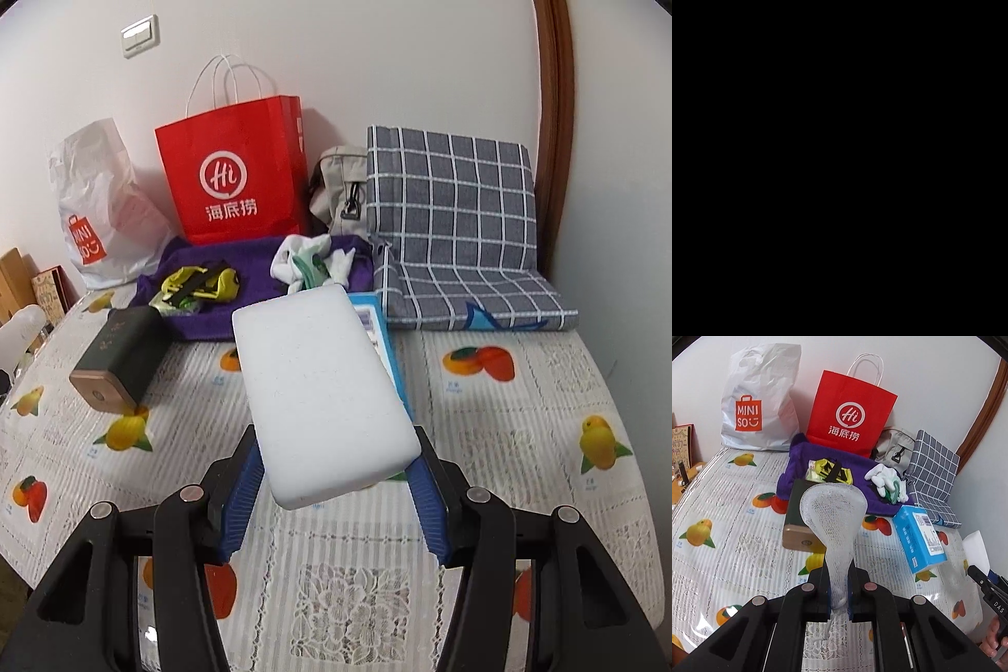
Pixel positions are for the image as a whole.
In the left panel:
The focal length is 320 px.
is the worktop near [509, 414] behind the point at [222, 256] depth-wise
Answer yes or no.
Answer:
no
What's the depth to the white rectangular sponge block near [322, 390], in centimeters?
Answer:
Along the camera's viewing axis, the white rectangular sponge block near [322, 390] is 10.4cm out.
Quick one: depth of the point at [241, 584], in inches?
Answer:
The camera sees the point at [241, 584] at a depth of 6.7in.
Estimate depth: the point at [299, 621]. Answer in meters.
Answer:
The camera is separated from the point at [299, 621] by 0.150m.
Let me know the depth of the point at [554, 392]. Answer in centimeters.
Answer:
Measured from the camera, the point at [554, 392] is 27.8cm away.
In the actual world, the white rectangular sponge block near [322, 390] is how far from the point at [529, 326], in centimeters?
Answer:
The straight-line distance between the white rectangular sponge block near [322, 390] and the point at [529, 326] is 34.0cm.
